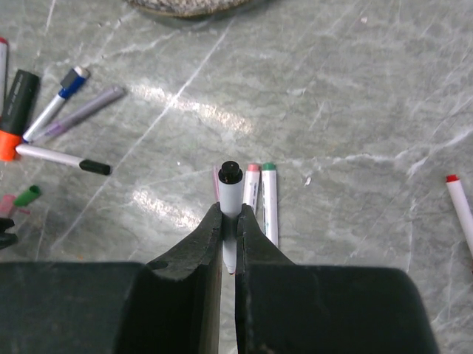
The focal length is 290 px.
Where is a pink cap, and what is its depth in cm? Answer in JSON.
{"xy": [253, 167], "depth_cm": 27.1}
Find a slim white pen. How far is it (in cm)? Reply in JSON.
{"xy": [230, 175], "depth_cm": 12.4}
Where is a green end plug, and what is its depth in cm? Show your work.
Location: (32, 193)
Opposite edges: (15, 206), (39, 188)
Size in the image = √((39 − 15)² + (206 − 188)²) = 30 px
Real size ≈ 3.4 cm
Depth = focal length × real size / size in the image = 290 × 3.4 / 30 = 32.9 cm
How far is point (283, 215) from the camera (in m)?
0.273
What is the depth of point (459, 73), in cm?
24.1
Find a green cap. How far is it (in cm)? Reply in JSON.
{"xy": [268, 166], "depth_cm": 26.8}
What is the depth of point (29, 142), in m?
0.336
